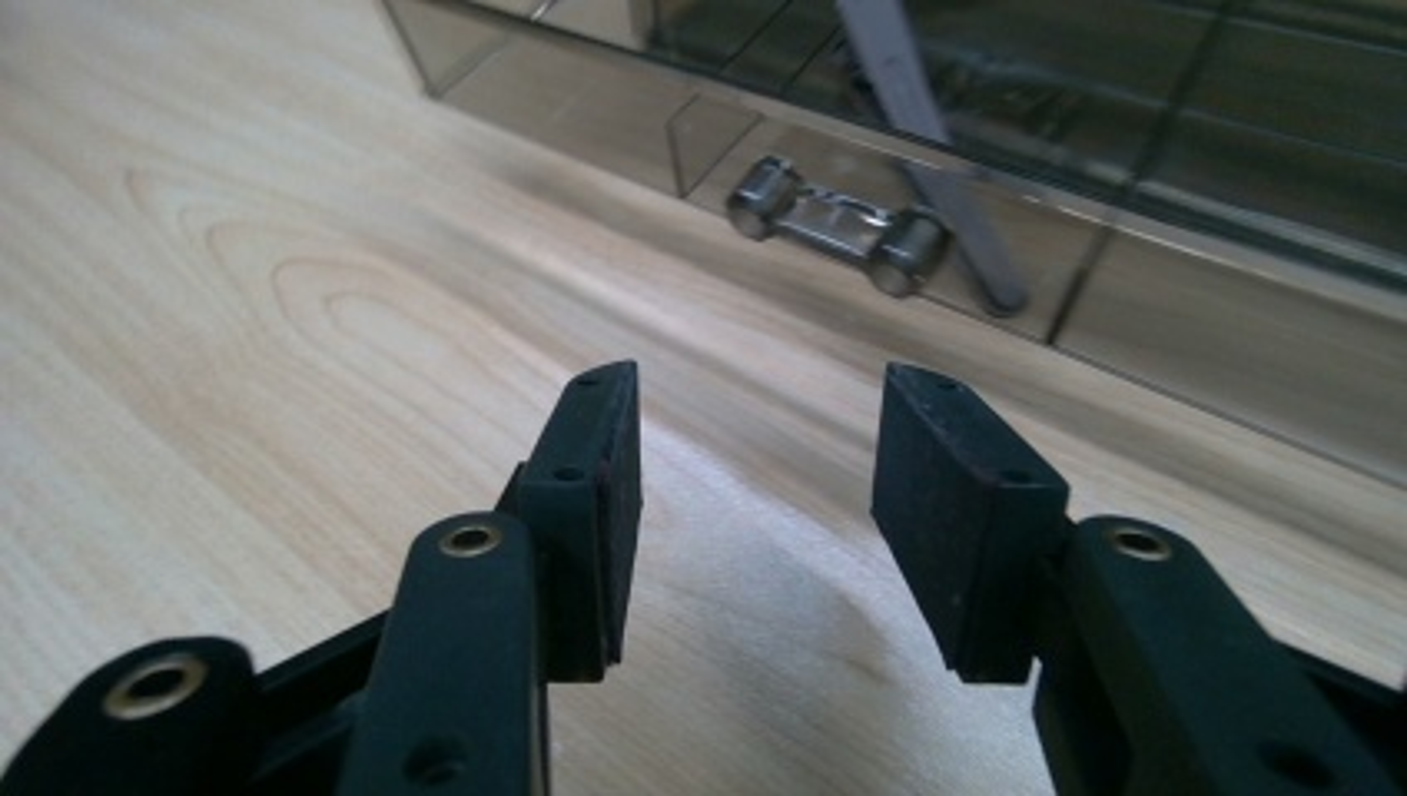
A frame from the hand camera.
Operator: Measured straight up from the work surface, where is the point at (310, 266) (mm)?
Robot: about 0 millimetres
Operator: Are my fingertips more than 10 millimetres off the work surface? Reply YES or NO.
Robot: YES
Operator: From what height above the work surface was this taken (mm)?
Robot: about 118 millimetres
